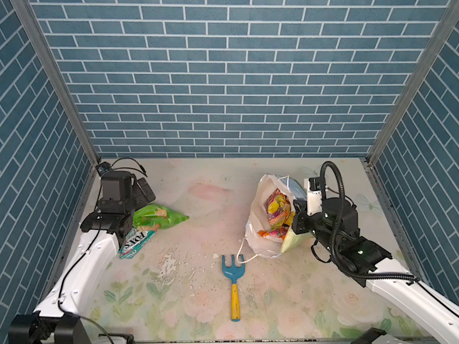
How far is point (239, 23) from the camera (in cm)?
86.3
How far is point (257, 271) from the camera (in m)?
0.924
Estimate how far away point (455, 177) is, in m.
0.826
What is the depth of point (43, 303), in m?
0.432
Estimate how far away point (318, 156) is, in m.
1.283
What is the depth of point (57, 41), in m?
0.906
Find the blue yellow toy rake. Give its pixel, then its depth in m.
(234, 272), 0.903 m
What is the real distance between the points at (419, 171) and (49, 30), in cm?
127.2
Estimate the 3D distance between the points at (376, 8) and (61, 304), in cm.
104.7
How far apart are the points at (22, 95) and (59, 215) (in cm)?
40.7
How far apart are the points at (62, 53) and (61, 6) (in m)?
0.149
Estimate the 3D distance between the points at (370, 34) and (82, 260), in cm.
99.1
